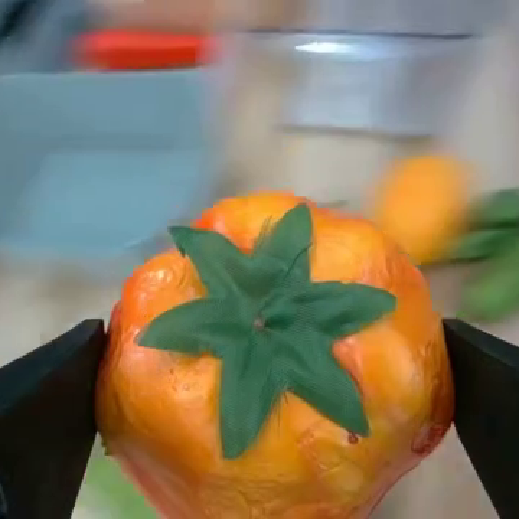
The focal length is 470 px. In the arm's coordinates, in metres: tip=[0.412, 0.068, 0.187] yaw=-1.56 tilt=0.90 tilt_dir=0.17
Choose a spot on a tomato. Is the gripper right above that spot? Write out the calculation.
Tomato: at (271, 346)
Where the gripper would land: (272, 345)
Gap right in the image ~ 0.003 m
Gap up in the image ~ -0.010 m
Image right, in the arm's axes = (cos(yaw), sin(yaw)) = (cos(-1.56), sin(-1.56)) = (0.011, -1.000)
Image up, in the arm's axes = (-sin(yaw), cos(yaw)) = (1.000, 0.011)
Move = gap right * image right + gap up * image up = 0.003 * (0.011, -1.000) + (-0.010) * (1.000, 0.011) = (-0.010, -0.003) m
Target = tip + move = (0.412, 0.068) + (-0.010, -0.003) = (0.402, 0.065) m
Length of the move = sqrt((-0.010)**2 + (-0.003)**2) = 0.010 m
Lined up (within 0.02 m)? 0.010 < 0.02, so yes
